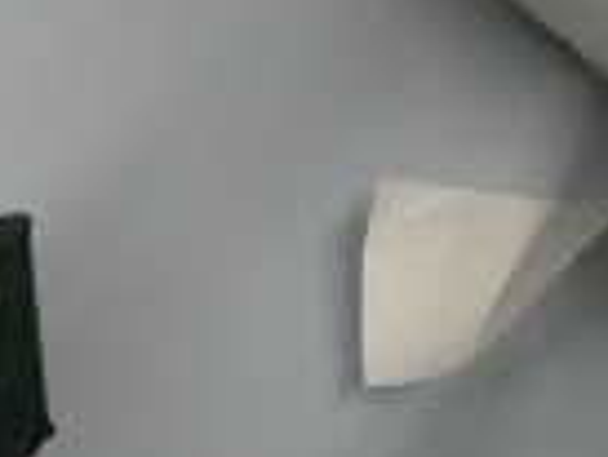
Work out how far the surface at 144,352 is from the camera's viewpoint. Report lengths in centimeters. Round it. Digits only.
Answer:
16
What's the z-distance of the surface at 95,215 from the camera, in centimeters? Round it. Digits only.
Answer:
17
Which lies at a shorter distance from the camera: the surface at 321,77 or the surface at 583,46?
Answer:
surface at 583,46
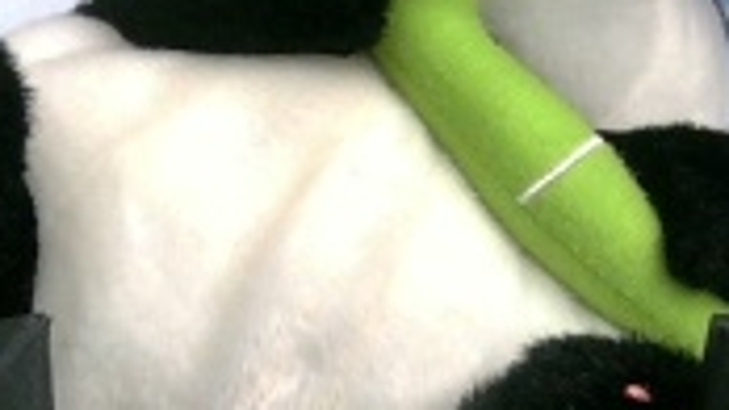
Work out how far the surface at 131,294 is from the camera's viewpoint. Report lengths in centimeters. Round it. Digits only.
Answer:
11
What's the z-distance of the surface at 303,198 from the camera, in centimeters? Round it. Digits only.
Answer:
11
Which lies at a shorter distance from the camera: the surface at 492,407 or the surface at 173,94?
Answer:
surface at 492,407
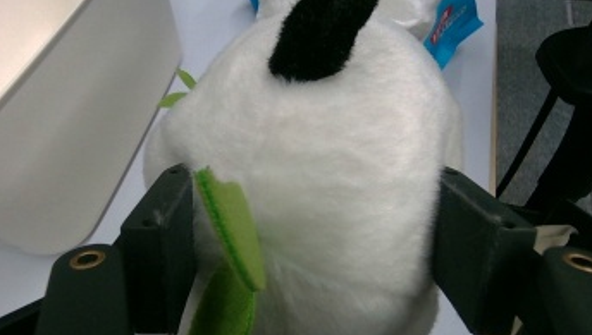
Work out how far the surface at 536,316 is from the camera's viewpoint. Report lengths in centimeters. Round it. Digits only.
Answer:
7
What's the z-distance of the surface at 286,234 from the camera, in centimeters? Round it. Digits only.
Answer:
8
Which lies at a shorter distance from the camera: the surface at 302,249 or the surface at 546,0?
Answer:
surface at 302,249
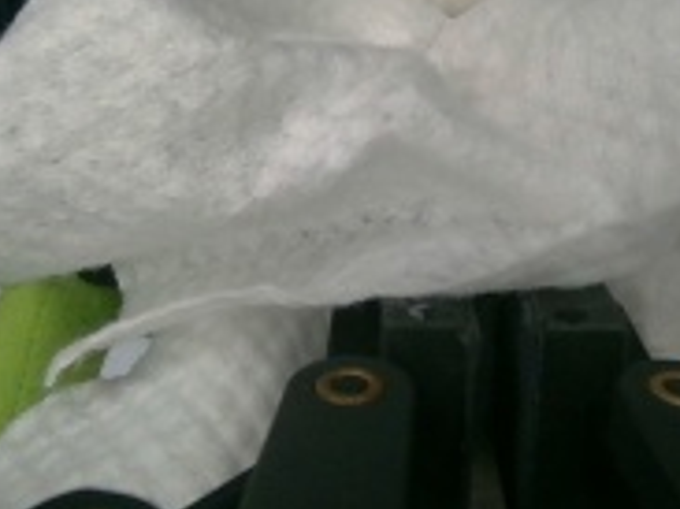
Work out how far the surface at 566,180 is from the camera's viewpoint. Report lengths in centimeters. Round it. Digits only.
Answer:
8
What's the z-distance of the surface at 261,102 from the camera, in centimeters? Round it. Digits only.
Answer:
8
